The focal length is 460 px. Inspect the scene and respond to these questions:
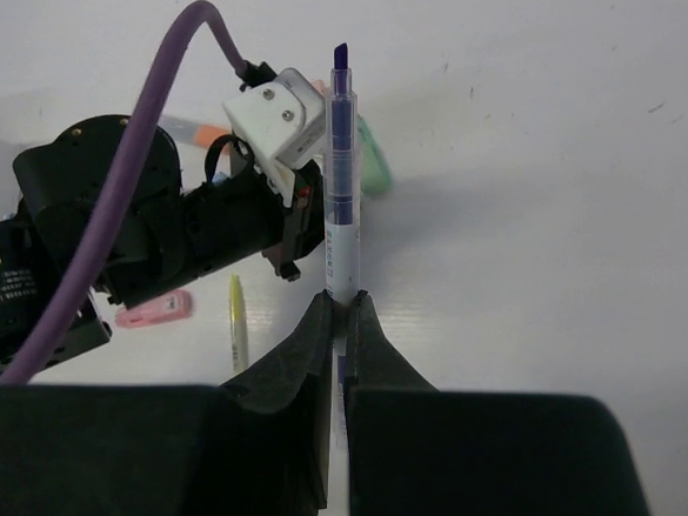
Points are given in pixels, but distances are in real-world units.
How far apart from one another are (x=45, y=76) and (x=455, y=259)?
1.879 ft

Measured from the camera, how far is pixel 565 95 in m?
0.379

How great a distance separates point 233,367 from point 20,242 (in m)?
0.223

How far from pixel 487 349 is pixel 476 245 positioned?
86 mm

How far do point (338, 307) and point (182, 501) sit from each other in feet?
0.335

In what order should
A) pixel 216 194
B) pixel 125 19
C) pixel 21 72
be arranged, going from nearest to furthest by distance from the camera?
pixel 216 194 < pixel 125 19 < pixel 21 72

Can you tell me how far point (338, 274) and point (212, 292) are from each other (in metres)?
0.348

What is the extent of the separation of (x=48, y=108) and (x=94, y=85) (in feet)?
0.237

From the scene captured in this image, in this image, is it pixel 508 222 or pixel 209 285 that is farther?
pixel 209 285

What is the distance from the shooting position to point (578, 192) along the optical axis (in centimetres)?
36.3

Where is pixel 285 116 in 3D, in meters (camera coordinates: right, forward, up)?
(-0.031, 0.246, 0.075)

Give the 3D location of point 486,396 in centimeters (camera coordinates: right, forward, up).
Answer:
(1.0, 3.3, -1.0)

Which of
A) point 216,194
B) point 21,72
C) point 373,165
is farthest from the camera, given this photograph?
point 21,72

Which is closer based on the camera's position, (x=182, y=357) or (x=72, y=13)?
(x=182, y=357)

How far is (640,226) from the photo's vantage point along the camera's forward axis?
1.128 ft

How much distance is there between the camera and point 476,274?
37.8cm

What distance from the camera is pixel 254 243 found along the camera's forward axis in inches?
12.22

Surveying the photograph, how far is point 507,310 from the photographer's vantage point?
1.198 ft

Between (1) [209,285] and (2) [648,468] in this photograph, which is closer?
(2) [648,468]

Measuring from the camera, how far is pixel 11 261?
24.5 centimetres

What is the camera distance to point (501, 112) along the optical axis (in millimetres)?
395

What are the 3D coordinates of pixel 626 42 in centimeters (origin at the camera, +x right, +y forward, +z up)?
(23.7, 37.0, 18.1)

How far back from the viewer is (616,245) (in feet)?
1.139
